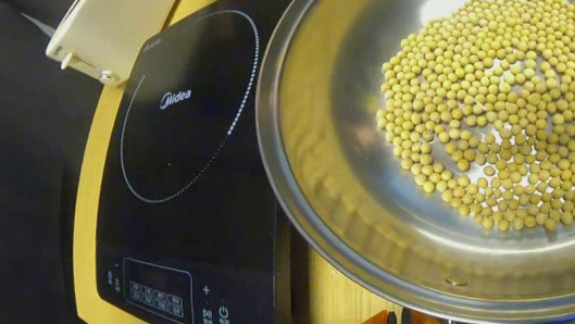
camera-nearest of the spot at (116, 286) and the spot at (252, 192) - the spot at (252, 192)
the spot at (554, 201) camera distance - 0.13 metres
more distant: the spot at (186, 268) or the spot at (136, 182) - the spot at (136, 182)
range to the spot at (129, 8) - 0.43 metres
